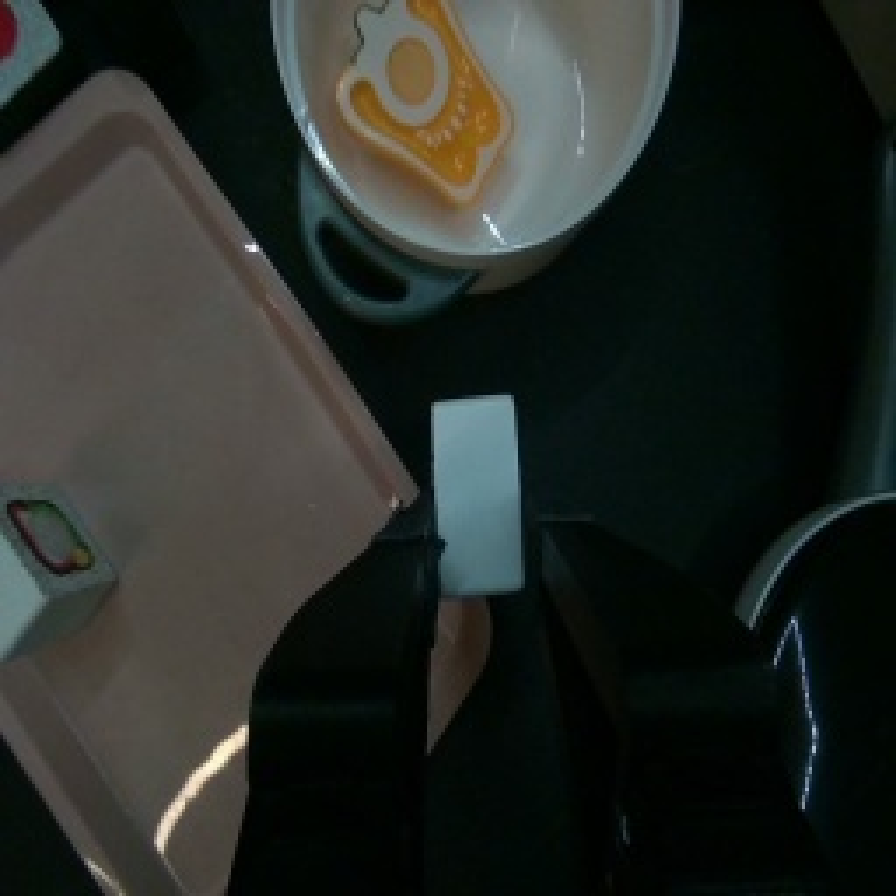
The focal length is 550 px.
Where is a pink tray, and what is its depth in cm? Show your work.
Location: (176, 456)
Opposite edges: (61, 484), (411, 484)
Size in the image = 411 − 61 = 350 px
True size ≈ 13.5 cm
Depth = focal length × true size ÷ size in the image = 550 × 13.5 ÷ 350 = 21.2 cm
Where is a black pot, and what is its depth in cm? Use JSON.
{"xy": [845, 596], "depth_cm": 18.5}
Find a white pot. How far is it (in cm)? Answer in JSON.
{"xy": [586, 155], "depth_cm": 19.5}
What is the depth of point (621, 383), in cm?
21.2
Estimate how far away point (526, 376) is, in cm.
21.1
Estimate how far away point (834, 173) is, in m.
0.22
